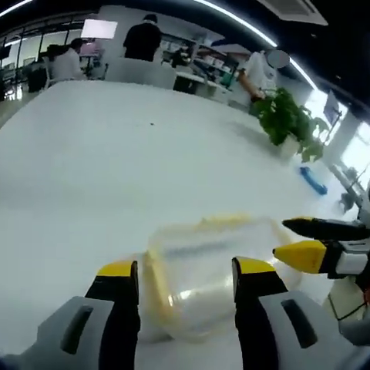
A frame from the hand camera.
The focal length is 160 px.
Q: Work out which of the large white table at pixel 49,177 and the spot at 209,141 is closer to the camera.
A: the large white table at pixel 49,177
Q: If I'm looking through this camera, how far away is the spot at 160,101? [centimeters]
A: 65.1 centimeters
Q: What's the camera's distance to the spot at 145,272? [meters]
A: 0.168 meters
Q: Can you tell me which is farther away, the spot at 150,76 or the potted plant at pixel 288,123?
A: the spot at 150,76
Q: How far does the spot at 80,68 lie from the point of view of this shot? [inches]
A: 54.3 inches
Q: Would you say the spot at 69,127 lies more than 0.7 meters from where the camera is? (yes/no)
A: no
